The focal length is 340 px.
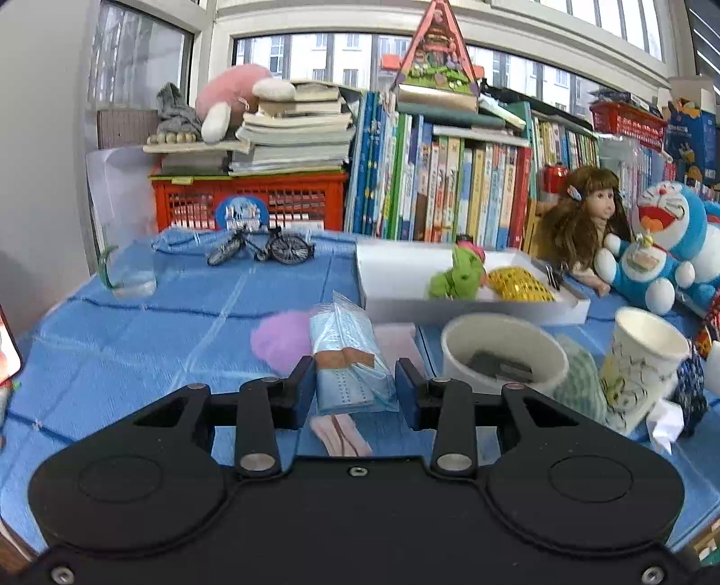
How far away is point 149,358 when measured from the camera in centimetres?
26.6

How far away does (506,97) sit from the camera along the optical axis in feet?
1.935

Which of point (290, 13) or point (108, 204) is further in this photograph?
point (290, 13)

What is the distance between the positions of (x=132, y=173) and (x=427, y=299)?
0.545 metres

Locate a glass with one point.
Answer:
(130, 266)

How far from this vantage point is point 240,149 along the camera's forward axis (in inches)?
19.44

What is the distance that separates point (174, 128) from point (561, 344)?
67.5 centimetres

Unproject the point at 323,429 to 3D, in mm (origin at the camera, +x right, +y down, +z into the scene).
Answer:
(-23, 96, 208)

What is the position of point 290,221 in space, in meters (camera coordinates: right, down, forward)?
(-0.119, -0.112, 0.586)

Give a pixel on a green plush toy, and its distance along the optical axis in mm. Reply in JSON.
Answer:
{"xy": [457, 275], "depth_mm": 382}

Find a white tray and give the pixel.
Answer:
[476, 307]

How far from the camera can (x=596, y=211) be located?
19.62 inches

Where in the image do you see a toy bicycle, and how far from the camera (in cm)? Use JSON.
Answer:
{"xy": [260, 244], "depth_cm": 54.8}

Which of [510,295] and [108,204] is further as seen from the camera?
[108,204]

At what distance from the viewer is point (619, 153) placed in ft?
1.748

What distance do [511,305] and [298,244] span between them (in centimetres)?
35.2

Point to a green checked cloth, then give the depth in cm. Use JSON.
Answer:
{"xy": [580, 383], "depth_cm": 20.4}

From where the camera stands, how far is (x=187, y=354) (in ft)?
0.924

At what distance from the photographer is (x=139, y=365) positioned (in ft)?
0.836

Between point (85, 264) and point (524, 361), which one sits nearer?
point (524, 361)

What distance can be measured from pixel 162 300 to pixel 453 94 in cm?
61.1

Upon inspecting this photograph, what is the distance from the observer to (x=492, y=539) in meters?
0.038

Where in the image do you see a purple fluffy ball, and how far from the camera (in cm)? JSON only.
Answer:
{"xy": [282, 342], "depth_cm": 26.7}
